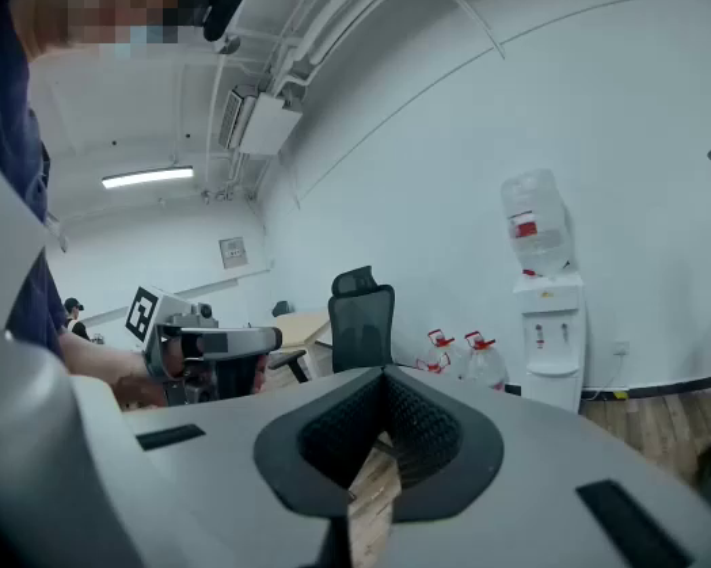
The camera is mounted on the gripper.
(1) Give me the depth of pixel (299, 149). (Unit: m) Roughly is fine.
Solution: Close to 2.30 m.
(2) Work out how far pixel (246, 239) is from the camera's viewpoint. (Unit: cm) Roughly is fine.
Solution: 394 cm or so.
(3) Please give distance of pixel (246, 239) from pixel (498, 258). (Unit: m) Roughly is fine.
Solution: Just about 4.31 m.
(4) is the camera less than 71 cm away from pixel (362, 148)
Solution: no
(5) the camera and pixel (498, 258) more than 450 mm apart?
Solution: yes
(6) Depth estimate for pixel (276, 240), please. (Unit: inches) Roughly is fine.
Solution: Maybe 143 in.
